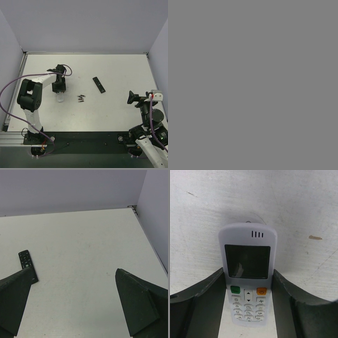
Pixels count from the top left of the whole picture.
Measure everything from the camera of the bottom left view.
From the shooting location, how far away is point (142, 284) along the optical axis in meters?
0.098

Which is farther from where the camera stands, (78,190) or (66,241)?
(78,190)

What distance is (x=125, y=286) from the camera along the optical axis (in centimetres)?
12.2

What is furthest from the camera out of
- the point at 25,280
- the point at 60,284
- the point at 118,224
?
the point at 118,224

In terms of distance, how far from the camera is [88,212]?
0.683 metres

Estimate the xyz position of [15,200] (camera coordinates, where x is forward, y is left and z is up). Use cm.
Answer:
(67.2, 34.6, 27.2)

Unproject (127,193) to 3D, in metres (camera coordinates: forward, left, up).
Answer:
(0.687, -0.212, 0.296)

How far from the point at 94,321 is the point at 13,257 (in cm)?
37.1

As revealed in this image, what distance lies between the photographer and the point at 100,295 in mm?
409

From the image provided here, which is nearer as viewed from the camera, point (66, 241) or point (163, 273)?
point (163, 273)

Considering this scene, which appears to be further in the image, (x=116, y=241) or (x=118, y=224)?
(x=118, y=224)

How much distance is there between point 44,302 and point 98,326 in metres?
0.163

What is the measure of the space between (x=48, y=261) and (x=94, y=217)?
310mm

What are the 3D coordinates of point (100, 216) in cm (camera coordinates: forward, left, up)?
(66.0, -7.7, 17.7)

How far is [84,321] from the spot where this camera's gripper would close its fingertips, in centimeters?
26.7

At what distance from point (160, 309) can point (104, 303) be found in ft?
1.110

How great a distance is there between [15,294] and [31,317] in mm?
313

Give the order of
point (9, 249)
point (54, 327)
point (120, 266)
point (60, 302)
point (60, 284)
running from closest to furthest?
point (54, 327)
point (60, 302)
point (60, 284)
point (120, 266)
point (9, 249)

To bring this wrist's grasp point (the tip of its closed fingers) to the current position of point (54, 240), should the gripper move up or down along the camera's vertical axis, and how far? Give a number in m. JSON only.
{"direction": "up", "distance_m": 0.072}

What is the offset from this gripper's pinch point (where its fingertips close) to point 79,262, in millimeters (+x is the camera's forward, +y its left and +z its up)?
(338, 4, -13)

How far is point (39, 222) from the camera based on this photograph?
64.6 centimetres

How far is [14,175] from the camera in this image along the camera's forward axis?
0.581m

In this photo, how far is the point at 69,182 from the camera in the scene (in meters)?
0.626

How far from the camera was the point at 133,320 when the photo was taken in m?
0.105

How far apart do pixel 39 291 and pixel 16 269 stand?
0.129 m

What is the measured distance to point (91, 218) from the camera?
65.2cm

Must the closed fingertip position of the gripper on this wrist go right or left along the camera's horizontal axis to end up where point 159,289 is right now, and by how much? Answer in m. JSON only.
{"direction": "right", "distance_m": 0.060}
